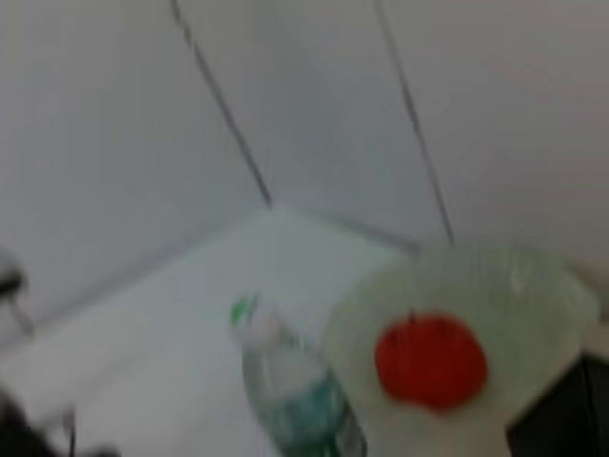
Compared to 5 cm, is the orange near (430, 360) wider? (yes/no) Yes
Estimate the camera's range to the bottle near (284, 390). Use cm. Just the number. 36.2
